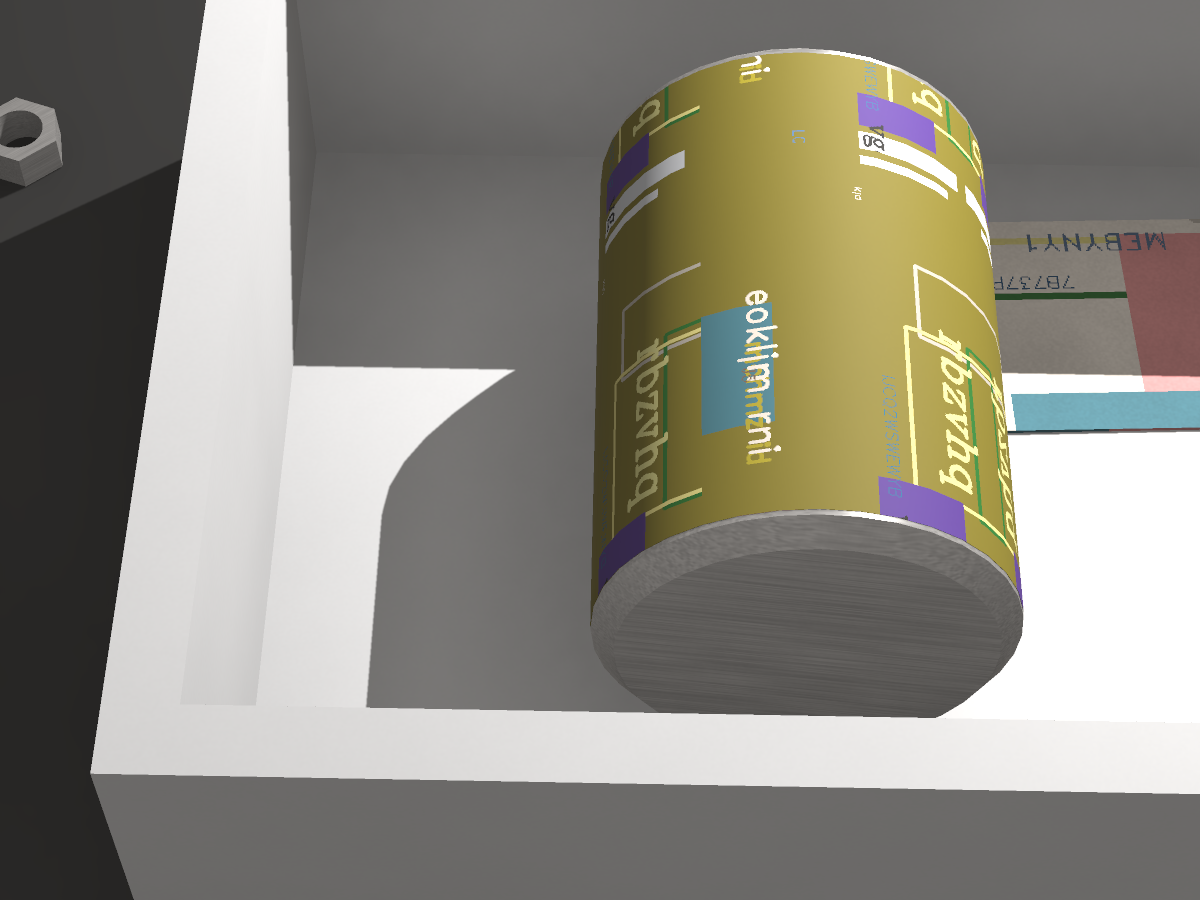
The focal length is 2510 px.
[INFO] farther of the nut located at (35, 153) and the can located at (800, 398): The nut.
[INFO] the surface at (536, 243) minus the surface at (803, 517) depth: 12.7cm.
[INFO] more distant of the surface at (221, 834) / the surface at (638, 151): The surface at (638, 151).
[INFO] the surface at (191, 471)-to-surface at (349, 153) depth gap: 13.5cm.
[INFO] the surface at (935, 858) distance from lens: 39.5cm.
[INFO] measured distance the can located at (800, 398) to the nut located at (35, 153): 20.3cm.
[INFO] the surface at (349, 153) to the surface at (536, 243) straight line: 4.8cm.
